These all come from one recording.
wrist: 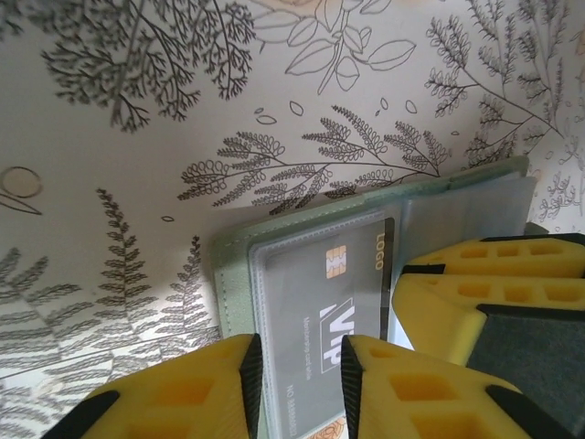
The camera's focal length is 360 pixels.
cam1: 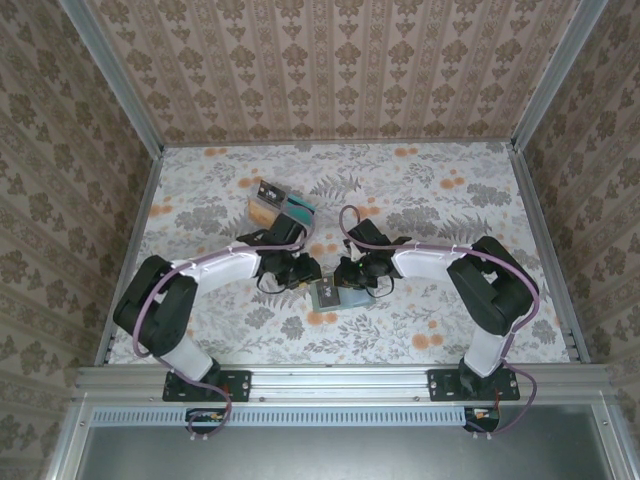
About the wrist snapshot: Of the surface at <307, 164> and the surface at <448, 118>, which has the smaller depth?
It looks like the surface at <307, 164> is nearer.
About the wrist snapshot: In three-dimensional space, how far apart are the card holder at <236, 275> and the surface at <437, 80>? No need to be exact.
Around 10 cm.
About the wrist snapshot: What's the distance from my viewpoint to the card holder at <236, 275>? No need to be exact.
About 11 cm from the camera.
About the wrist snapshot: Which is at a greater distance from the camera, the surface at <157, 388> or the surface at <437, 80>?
The surface at <437, 80> lies farther out.
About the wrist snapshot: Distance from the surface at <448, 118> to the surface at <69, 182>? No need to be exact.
Roughly 13 cm.
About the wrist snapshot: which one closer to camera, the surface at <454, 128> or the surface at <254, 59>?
It's the surface at <254, 59>.
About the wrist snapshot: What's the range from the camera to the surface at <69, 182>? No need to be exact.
Roughly 8 cm.
